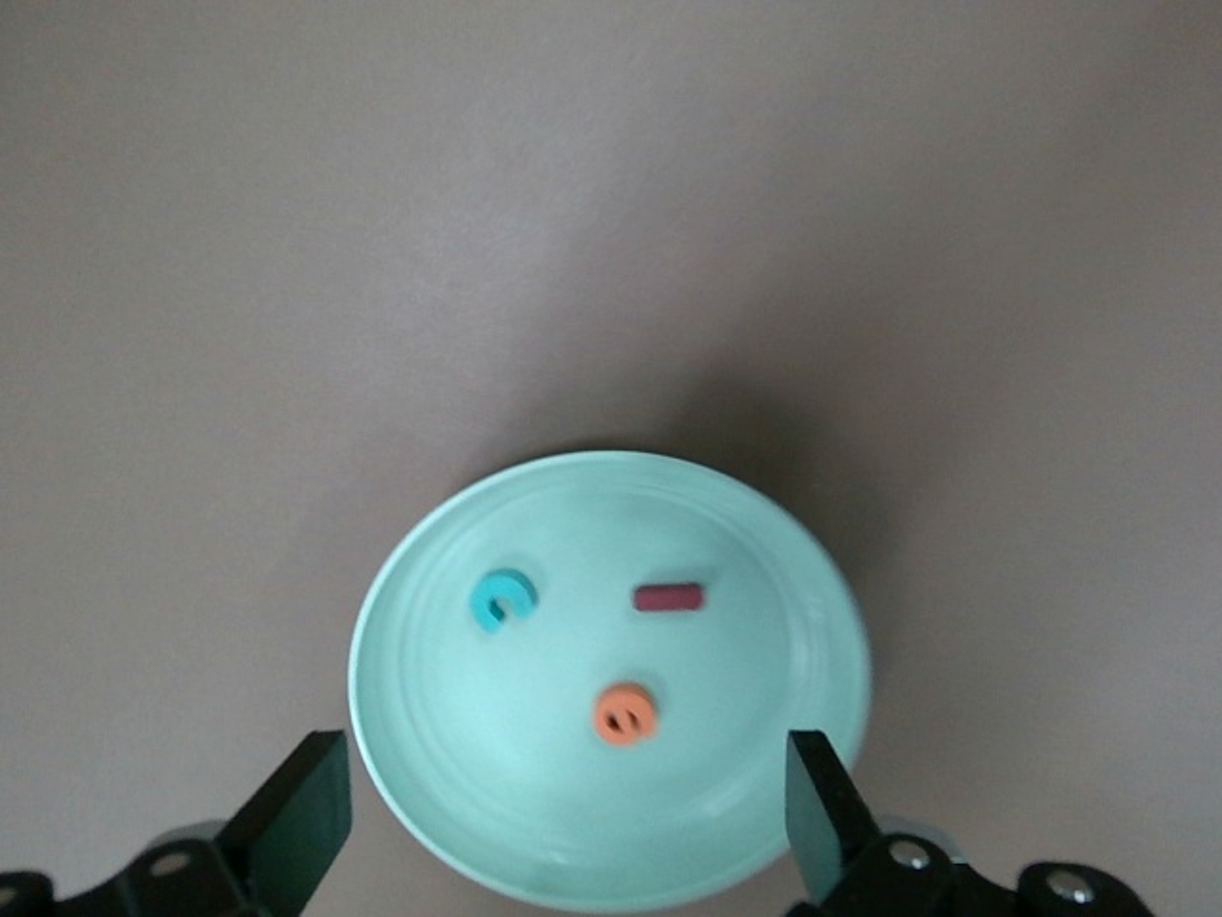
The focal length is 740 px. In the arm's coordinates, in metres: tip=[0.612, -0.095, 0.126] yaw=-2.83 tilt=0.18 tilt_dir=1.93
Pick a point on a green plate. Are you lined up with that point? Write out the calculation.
Green plate: at (438, 765)
Where the gripper would land: (586, 541)
Error right in the picture ≈ -0.064 m
Error up in the picture ≈ -0.093 m
Picture right, in the arm's axes = (cos(yaw), sin(yaw)) = (cos(-2.83), sin(-2.83)) = (-0.952, -0.307)
Picture up, in the arm's axes = (-sin(yaw), cos(yaw)) = (0.307, -0.952)
Move = error right × picture right + error up × picture up = -0.064 × (-0.952, -0.307) + (-0.093) × (0.307, -0.952) = (0.032, 0.108) m
New position = tip + move = (0.612, -0.095) + (0.032, 0.108) = (0.644, 0.013) m
Distance to move = √(0.032² + 0.108²) = 0.113 m
Lined up (within 0.02 m)? 0.113 ≥ 0.02, so no
